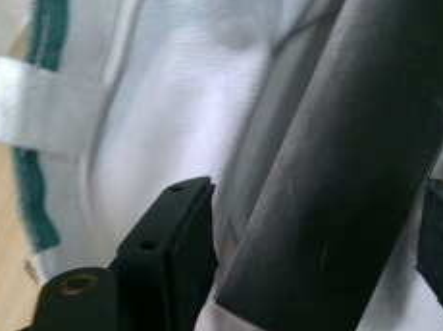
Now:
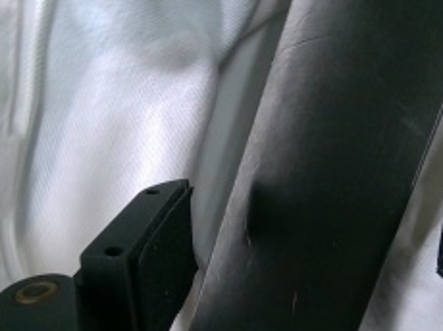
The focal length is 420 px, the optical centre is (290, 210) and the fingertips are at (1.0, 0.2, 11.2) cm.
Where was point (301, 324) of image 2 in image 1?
[329, 270]
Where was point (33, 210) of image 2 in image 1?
[102, 155]
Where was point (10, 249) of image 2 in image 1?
[81, 185]
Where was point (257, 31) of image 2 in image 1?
[308, 27]
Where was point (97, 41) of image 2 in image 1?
[179, 15]
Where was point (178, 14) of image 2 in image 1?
[247, 1]
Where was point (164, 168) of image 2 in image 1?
[218, 132]
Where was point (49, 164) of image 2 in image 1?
[121, 117]
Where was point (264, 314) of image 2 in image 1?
[296, 263]
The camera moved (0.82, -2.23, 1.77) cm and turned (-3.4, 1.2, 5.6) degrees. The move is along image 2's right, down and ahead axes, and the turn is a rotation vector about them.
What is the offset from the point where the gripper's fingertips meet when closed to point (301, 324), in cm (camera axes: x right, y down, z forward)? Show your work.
In image 1: (329, 270)
Lens distortion: small
With the camera's turn undone = (329, 270) rotated by (3.4, -1.2, -5.6) degrees = (324, 241)
Parallax in y = 241 - 324 = -83 px
Pixels from centre = 241 - 210 = 31 px
Depth = (focal length * move down - pixels from centre * move ahead) / parallax = (420 * (-2.23) - 31 * 1.77) / (-83) = (-936.6 - 54.87) / (-83) = -991.47 / (-83) = 11.9 cm
Right of the camera = (x - centre x) * depth / focal length = (301 - 290) * 11.9 / 420 = 0.3 cm
Down from the camera = (y - centre y) * depth / focal length = (324 - 210) * 11.9 / 420 = 3.2 cm
From the fingertips = (right, down, depth) - fingertips = (0.3, 3.2, 11.9) - (1.0, 0.2, 11.2) = (-0.7, 3.0, 0.7) cm
Is that point where the fingertips would close? no
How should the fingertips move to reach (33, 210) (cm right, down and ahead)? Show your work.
In image 1: (102, 155)
Lens distortion: small
With the camera's turn undone = (102, 155) rotated by (3.4, -1.2, -5.6) degrees = (84, 148)
Parallax in y = 148 - 210 = -62 px
Pixels from centre = 148 - 210 = -62 px
Depth = (focal length * move down - pixels from centre * move ahead) / parallax = (420 * (-2.23) - (-62) * 1.77) / (-62) = (-936.6 - (-109.74)) / (-62) = -826.86 / (-62) = 13.3 cm
Right of the camera = (x - centre x) * depth / focal length = (33 - 290) * 13.3 / 420 = -8.1 cm
Down from the camera = (y - centre y) * depth / focal length = (210 - 210) * 13.3 / 420 = 0.0 cm
From the fingertips = (right, down, depth) - fingertips = (-8.1, 0.0, 13.3) - (1.0, 0.2, 11.2) = (-9.1, -0.2, 2.1) cm
Is that point where the fingertips would close? no
